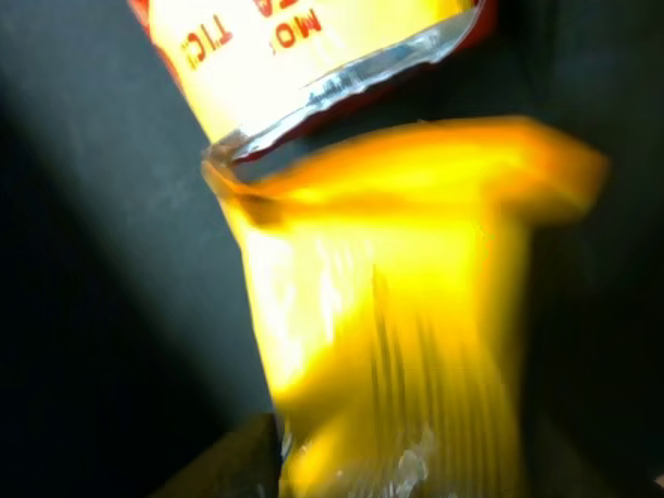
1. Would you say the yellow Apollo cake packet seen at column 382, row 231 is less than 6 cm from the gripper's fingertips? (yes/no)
yes
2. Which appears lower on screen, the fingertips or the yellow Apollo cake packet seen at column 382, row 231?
the fingertips
